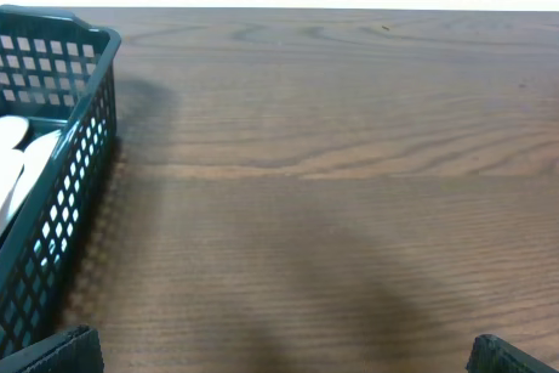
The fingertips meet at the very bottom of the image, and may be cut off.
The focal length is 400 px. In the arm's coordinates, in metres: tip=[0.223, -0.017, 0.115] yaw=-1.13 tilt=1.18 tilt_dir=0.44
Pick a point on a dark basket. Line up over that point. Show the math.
Dark basket: at (11, 60)
Going straight down, the gripper lands: below the image
Offset right in the image ≈ -0.218 m
Offset up in the image ≈ 0.265 m
Image right, in the arm's axes = (cos(yaw), sin(yaw)) = (cos(-1.13), sin(-1.13)) = (0.427, -0.904)
Image up, in the arm's axes = (-sin(yaw), cos(yaw)) = (0.904, 0.427)
Move = offset right × image right + offset up × image up = -0.218 × (0.427, -0.904) + 0.265 × (0.904, 0.427) = (0.146, 0.310) m
Target = tip + move = (0.223, -0.017) + (0.146, 0.310) = (0.369, 0.293) m
Distance to move = √(0.146² + 0.310²) = 0.343 m
Lined up already (within 0.02 m)? 0.343 ≥ 0.02, so no
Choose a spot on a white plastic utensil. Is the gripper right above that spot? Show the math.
White plastic utensil: at (38, 151)
Going straight down, the gripper lands: below the image
Offset right in the image ≈ -0.196 m
Offset up in the image ≈ 0.211 m
Image right, in the arm's axes = (cos(yaw), sin(yaw)) = (cos(-1.13), sin(-1.13)) = (0.427, -0.904)
Image up, in the arm's axes = (-sin(yaw), cos(yaw)) = (0.904, 0.427)
Move = offset right × image right + offset up × image up = -0.196 × (0.427, -0.904) + 0.211 × (0.904, 0.427) = (0.107, 0.267) m
Target = tip + move = (0.223, -0.017) + (0.107, 0.267) = (0.330, 0.250) m
Distance to move = √(0.107² + 0.267²) = 0.288 m
Lined up (within 0.02 m)? 0.288 ≥ 0.02, so no
